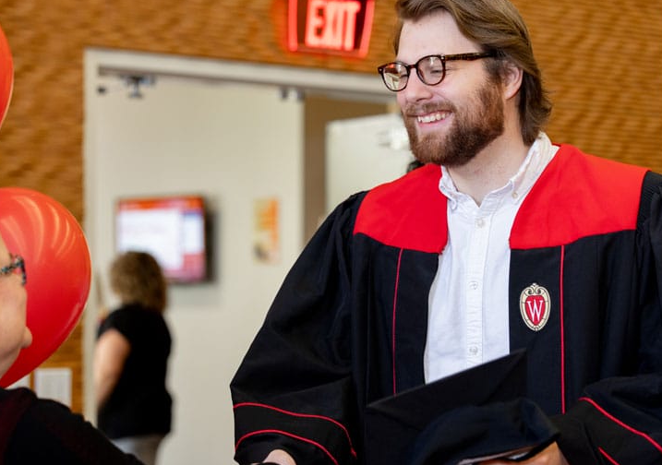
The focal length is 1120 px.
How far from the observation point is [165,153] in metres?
8.59

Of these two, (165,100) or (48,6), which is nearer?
(48,6)

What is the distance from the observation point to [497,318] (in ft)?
7.03

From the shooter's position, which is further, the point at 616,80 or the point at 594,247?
the point at 616,80

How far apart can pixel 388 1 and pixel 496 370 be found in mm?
3518

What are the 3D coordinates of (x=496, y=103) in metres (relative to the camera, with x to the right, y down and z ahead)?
(0.33, -0.26, 2.27)

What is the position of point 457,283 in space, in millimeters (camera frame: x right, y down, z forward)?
(248, 101, 2205)

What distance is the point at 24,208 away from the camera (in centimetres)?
232

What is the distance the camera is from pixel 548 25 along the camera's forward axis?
18.6 feet

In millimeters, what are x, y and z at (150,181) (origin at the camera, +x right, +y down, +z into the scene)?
(-1409, -401, 8722)

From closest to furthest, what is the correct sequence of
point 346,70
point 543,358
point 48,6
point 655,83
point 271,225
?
point 543,358 → point 48,6 → point 346,70 → point 655,83 → point 271,225

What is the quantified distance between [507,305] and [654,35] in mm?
4299

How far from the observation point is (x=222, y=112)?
8.18 metres

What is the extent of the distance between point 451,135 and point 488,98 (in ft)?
0.38

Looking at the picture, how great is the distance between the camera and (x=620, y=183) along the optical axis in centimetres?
220

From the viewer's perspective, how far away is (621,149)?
5.89 m

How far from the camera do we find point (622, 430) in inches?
77.3

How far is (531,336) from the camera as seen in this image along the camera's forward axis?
2.10 metres

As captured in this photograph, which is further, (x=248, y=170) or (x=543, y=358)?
(x=248, y=170)

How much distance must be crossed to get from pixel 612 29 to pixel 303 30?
6.22ft

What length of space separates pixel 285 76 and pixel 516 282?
296cm

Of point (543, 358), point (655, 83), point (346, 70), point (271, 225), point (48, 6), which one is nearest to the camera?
point (543, 358)

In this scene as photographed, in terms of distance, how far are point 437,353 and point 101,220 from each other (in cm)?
716
